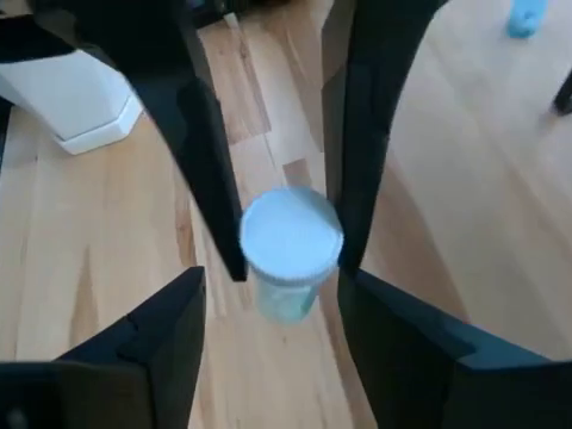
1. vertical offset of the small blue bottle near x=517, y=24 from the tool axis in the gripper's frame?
9.2cm up
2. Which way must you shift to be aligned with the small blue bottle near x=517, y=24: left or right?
Right!
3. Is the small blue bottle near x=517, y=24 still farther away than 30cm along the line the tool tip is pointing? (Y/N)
N
